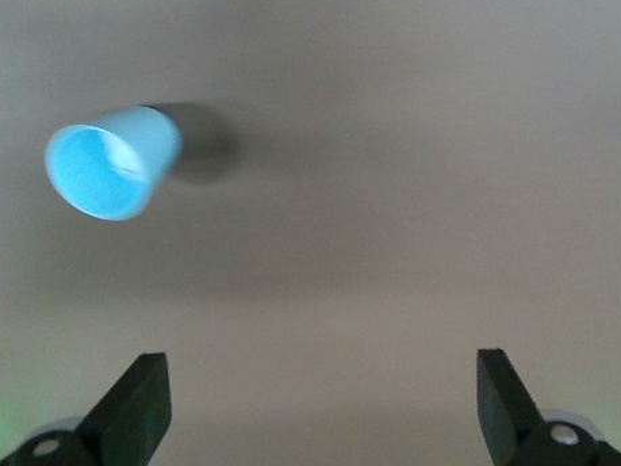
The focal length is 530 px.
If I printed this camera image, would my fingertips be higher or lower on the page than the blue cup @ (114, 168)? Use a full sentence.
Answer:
The fingertips are lower in the camera image.
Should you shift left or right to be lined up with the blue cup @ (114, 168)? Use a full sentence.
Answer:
Relative to the gripper, the blue cup @ (114, 168) is on the left.
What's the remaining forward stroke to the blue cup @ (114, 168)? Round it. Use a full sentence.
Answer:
Moving straight along its axis, the tool tip reaches the level of the blue cup @ (114, 168) after 28 cm.
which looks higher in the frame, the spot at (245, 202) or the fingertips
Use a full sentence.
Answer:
The spot at (245, 202) is higher in the frame.
